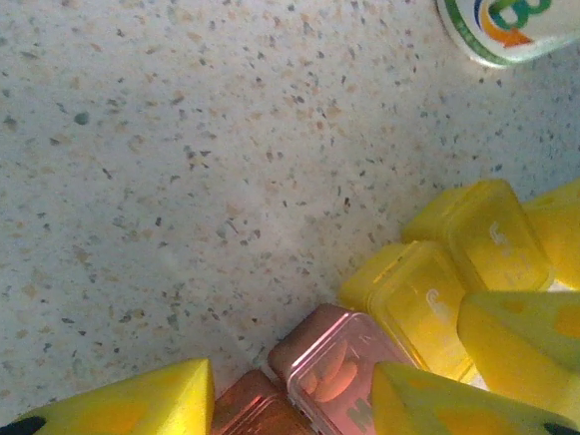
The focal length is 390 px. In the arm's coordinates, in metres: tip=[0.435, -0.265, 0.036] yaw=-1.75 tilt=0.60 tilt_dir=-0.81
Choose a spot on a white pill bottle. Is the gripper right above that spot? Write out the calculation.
White pill bottle: at (502, 34)
Spot straight below the gripper: (283, 374)
Error right in the picture: about 0.074 m
Error up in the picture: about 0.101 m
Picture right, in the arm's axes = (cos(yaw), sin(yaw)) = (cos(-1.75), sin(-1.75)) = (-0.178, -0.984)
Picture up, in the arm's axes = (-sin(yaw), cos(yaw)) = (0.984, -0.178)
Move = error right * picture right + error up * picture up = 0.074 * (-0.178, -0.984) + 0.101 * (0.984, -0.178) = (0.086, -0.091) m
New position = tip + move = (0.435, -0.265) + (0.086, -0.091) = (0.521, -0.356) m
Length of the move = sqrt(0.086^2 + (-0.091)^2) = 0.125 m
Lined up (within 0.02 m)? 0.125 >= 0.02, so no
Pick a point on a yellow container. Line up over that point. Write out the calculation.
Yellow container: at (409, 286)
Spot straight below the gripper: (283, 374)
Error right in the picture: about 0.033 m
Error up in the picture: about 0.022 m
Picture right, in the arm's axes = (cos(yaw), sin(yaw)) = (cos(-1.75), sin(-1.75)) = (-0.178, -0.984)
Picture up, in the arm's axes = (-sin(yaw), cos(yaw)) = (0.984, -0.178)
Move = error right * picture right + error up * picture up = 0.033 * (-0.178, -0.984) + 0.022 * (0.984, -0.178) = (0.016, -0.036) m
New position = tip + move = (0.435, -0.265) + (0.016, -0.036) = (0.451, -0.301) m
Length of the move = sqrt(0.016^2 + (-0.036)^2) = 0.039 m
Lined up to begin with (within 0.02 m)? 0.039 >= 0.02, so no
